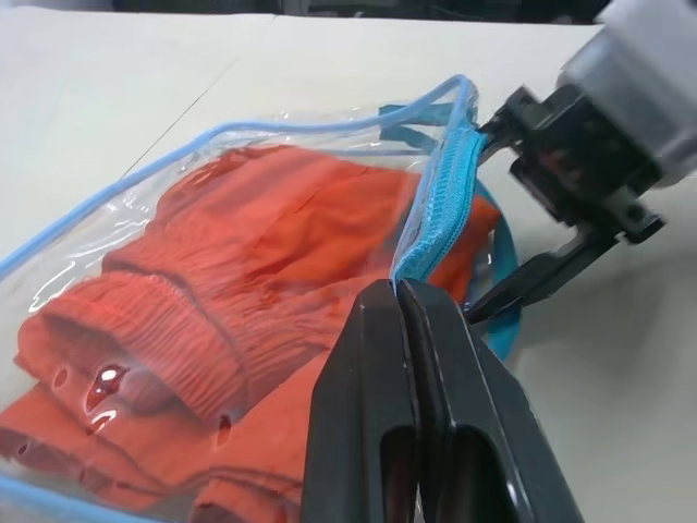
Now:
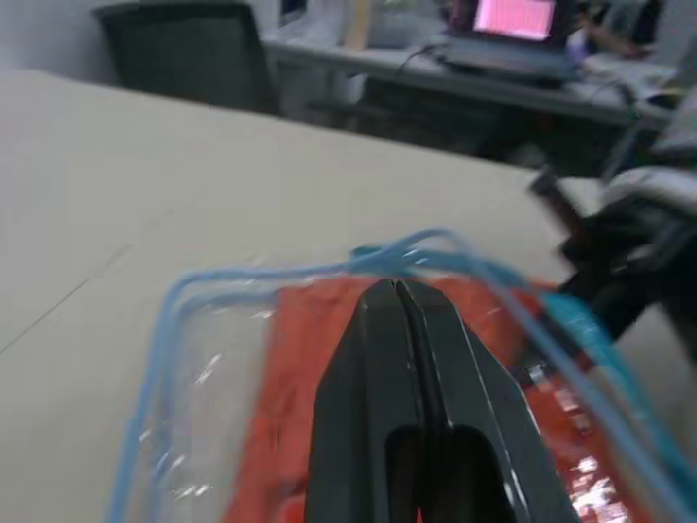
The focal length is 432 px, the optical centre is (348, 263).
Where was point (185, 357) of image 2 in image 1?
hidden
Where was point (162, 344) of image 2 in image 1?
hidden
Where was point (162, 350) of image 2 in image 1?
hidden
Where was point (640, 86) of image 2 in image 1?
out of view
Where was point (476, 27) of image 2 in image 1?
out of view
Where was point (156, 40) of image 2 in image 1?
out of view
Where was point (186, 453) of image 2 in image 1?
hidden
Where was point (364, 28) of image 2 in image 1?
out of view
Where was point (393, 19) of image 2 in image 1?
out of view
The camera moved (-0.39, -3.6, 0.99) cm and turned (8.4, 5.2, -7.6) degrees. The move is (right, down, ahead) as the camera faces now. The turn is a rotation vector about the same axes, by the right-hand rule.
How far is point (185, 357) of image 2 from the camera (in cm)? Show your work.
Same point in image 1: hidden, so can't triangulate
Depth ~ 22.8 cm
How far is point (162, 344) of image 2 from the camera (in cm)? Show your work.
Same point in image 1: hidden, so can't triangulate
Depth ~ 23.5 cm
